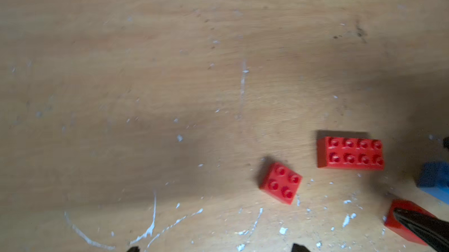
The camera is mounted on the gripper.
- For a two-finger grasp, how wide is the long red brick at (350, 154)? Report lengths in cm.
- 3.2 cm
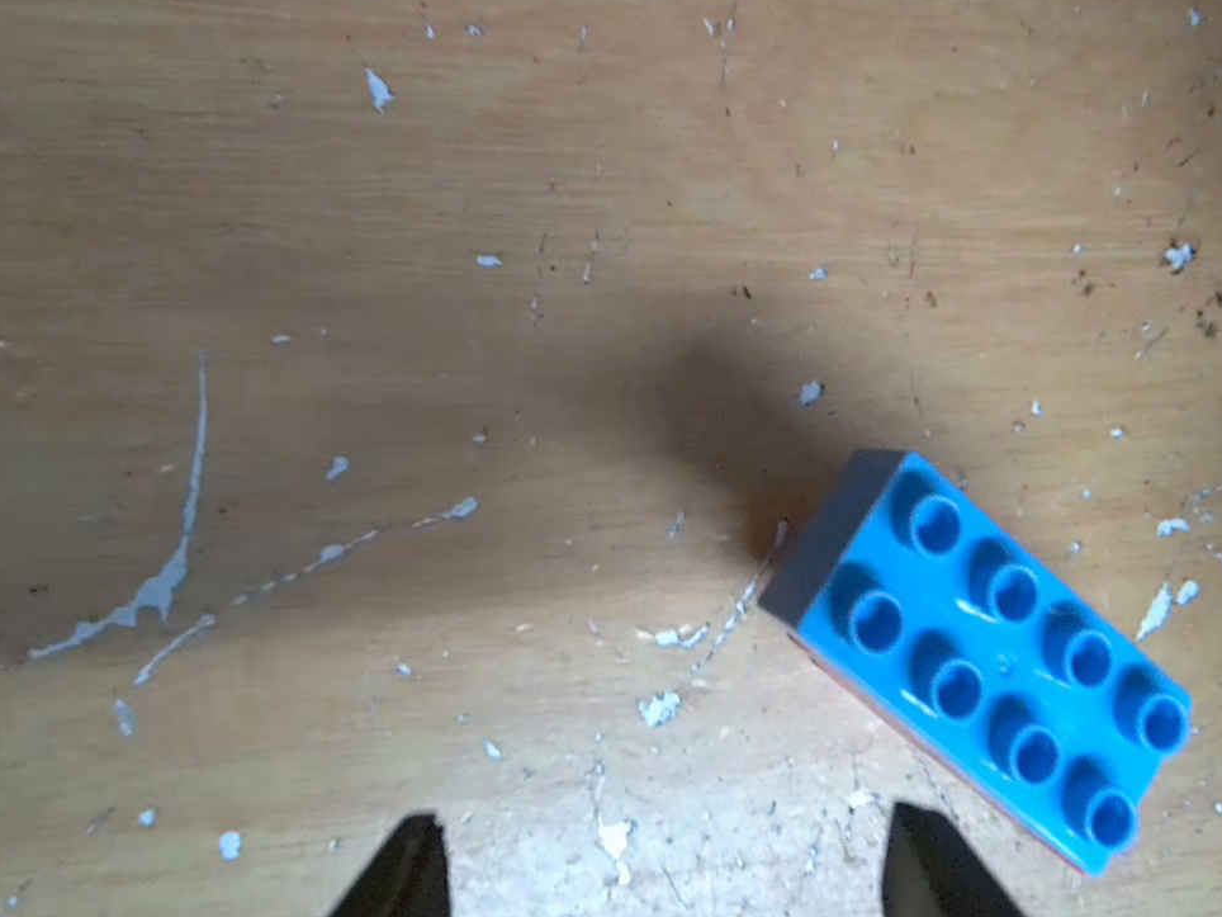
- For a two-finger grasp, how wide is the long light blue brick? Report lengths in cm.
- 3.7 cm
